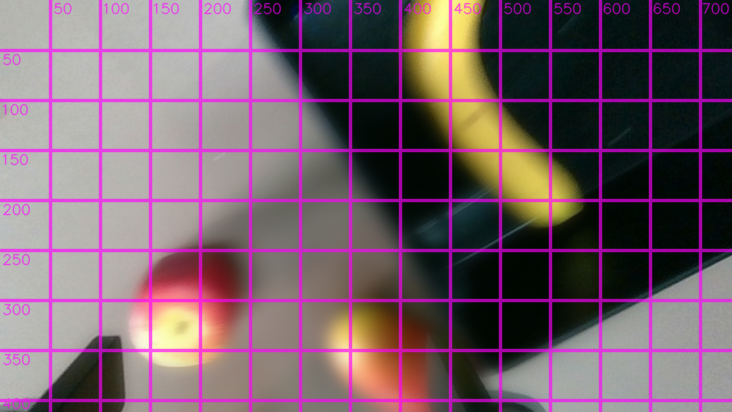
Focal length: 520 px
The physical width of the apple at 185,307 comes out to 6.7 cm.
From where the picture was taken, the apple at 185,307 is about 31.2 cm away.
